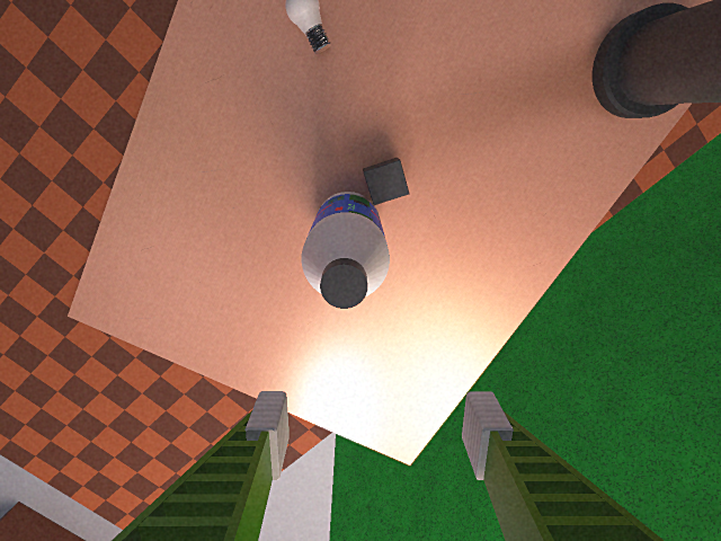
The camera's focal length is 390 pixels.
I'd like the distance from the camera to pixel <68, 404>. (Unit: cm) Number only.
48.0
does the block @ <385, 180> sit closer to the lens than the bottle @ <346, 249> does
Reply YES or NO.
NO
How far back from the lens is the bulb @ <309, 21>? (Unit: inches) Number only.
12.8
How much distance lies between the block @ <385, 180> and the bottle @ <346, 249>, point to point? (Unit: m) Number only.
0.123
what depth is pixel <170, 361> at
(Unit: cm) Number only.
46.2
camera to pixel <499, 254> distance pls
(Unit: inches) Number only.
16.6
